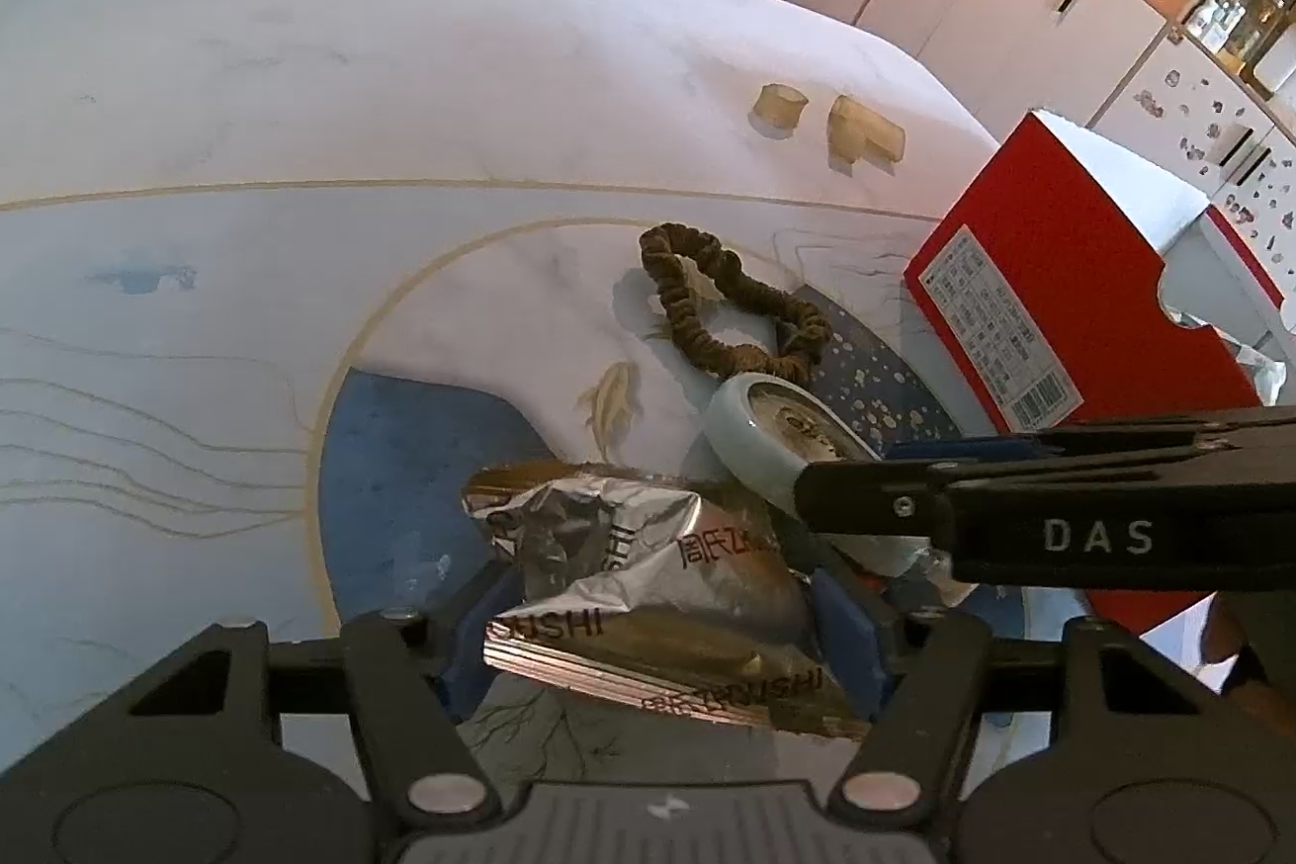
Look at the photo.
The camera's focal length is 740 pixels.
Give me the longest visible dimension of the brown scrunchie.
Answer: ~0.074 meters
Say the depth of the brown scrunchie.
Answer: ~0.273 meters
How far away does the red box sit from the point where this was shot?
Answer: ~0.287 meters
